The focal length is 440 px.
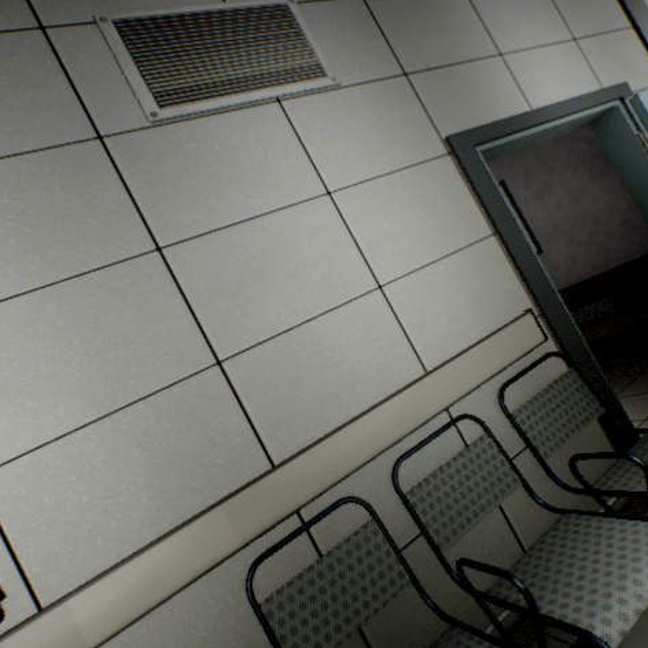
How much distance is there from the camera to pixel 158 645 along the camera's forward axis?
1275 mm

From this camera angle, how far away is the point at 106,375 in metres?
1.46

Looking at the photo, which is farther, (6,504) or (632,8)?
(632,8)

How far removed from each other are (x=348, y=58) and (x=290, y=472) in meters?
2.06

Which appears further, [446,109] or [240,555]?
[446,109]

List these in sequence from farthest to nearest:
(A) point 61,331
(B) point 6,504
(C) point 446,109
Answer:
(C) point 446,109, (A) point 61,331, (B) point 6,504

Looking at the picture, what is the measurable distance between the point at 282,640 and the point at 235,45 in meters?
2.39

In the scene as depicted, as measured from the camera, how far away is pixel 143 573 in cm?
128

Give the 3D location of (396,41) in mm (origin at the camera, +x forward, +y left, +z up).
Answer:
(2537, -383, 1515)

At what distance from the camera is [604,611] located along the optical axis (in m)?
1.18

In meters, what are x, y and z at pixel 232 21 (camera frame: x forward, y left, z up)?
(2.10, 0.42, 1.36)

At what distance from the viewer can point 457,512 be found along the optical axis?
5.58 ft

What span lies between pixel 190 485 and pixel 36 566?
19.2 inches

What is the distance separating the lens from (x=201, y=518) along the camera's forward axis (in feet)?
4.56

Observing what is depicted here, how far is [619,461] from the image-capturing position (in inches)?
74.7

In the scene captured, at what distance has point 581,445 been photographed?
7.26 ft

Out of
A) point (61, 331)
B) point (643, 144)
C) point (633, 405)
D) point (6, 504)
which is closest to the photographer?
point (6, 504)

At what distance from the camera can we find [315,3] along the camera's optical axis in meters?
2.38

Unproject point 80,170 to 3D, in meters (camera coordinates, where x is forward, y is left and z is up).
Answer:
(1.64, 0.90, 0.56)

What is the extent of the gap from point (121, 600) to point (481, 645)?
1088 millimetres

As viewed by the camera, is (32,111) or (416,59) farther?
(416,59)

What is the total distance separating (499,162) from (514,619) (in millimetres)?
4457

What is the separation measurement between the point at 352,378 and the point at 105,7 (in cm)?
184
